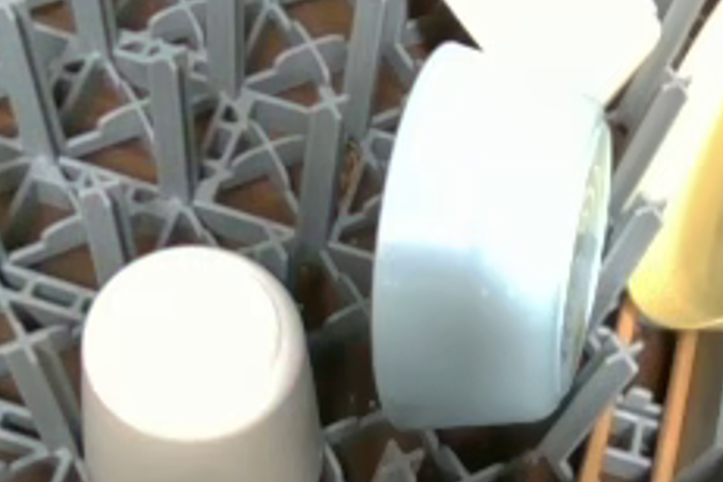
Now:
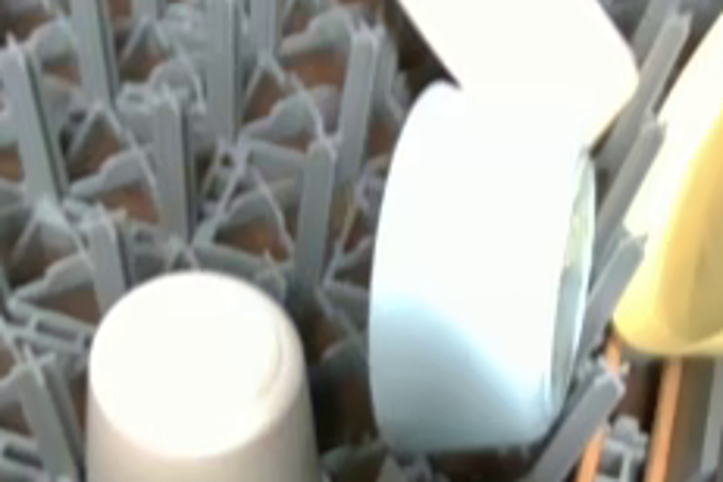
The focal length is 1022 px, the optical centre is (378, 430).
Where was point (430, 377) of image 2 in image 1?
[435, 355]
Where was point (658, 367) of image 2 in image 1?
[673, 336]
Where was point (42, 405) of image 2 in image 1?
[35, 381]
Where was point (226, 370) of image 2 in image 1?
[224, 354]
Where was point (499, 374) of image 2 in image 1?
[506, 351]
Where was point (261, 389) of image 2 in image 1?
[260, 371]
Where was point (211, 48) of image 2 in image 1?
out of view
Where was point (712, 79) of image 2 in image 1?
out of view
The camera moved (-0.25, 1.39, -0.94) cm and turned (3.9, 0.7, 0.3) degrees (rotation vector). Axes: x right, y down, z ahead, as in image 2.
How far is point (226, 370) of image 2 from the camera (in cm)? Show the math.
Same point in image 1: (224, 354)
Lens distortion: small
Corrected for the turn = (224, 354) rotated by (-3.9, -0.7, -0.3) degrees = (211, 424)
Parallax in y = 424 - 370 = 54 px
Pixels from centre = 424 - 430 = -6 px
Depth = (focal length * move down - pixels from centre * move ahead) / parallax = (1022 * 1.39 - (-6) * (-0.94)) / 54 = (1420.58 - 5.64) / 54 = 1414.94 / 54 = 26.2 cm
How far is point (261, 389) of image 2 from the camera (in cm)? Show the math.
Same point in image 1: (260, 371)
Lens distortion: small
Corrected for the turn = (260, 371) rotated by (-3.9, -0.7, -0.3) degrees = (247, 441)
Parallax in y = 441 - 389 = 52 px
Pixels from centre = 441 - 430 = 11 px
Depth = (focal length * move down - pixels from centre * move ahead) / parallax = (1022 * 1.39 - 11 * (-0.94)) / 52 = (1420.58 - (-10.34)) / 52 = 1430.92 / 52 = 27.5 cm
